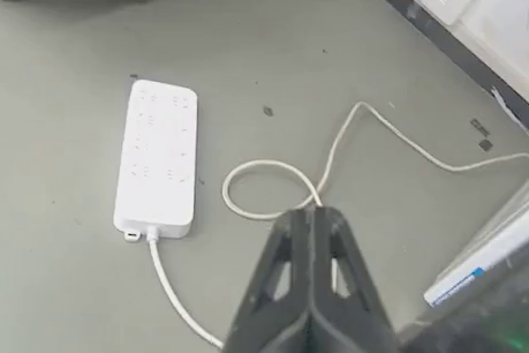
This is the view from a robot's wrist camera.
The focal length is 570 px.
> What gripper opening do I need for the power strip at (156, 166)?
About 0.095 m across.
